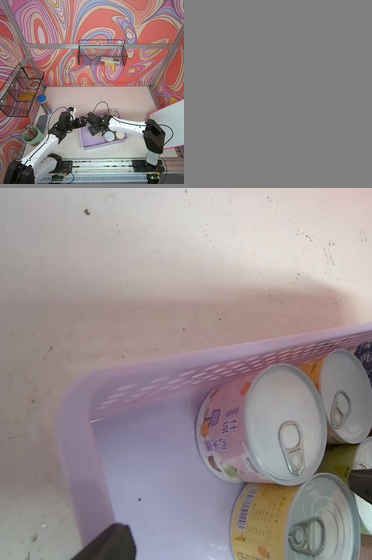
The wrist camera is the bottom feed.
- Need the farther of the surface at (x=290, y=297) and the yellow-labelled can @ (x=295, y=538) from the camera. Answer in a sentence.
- Given the surface at (x=290, y=297) and the yellow-labelled can @ (x=295, y=538), the farther one from the lens is the surface at (x=290, y=297).
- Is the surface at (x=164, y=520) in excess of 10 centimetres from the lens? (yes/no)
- Yes.
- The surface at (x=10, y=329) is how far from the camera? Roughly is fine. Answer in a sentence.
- The surface at (x=10, y=329) lies at roughly 20 centimetres from the camera.
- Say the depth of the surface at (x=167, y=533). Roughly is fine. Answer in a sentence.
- The range from the camera to the surface at (x=167, y=533) is 20 centimetres.
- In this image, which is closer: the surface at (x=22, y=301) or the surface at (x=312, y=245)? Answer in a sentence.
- In the comparison between the surface at (x=22, y=301) and the surface at (x=312, y=245), the closer to the camera is the surface at (x=22, y=301).
